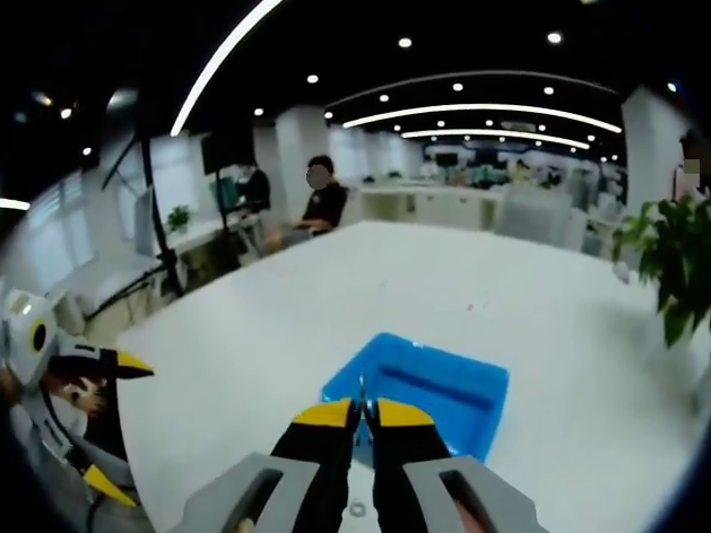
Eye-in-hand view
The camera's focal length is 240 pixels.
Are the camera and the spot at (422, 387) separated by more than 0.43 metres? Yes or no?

no

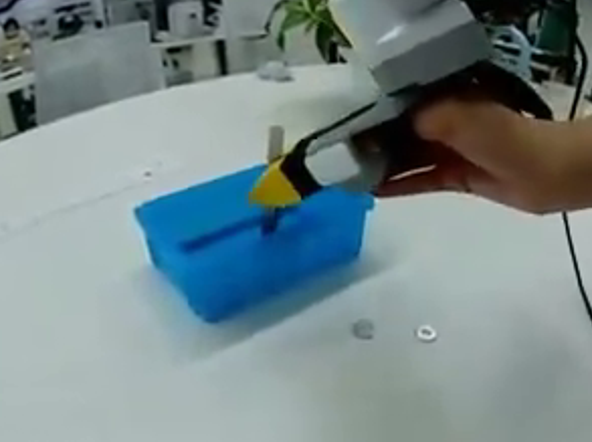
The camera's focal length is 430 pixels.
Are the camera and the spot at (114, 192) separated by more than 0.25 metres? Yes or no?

yes

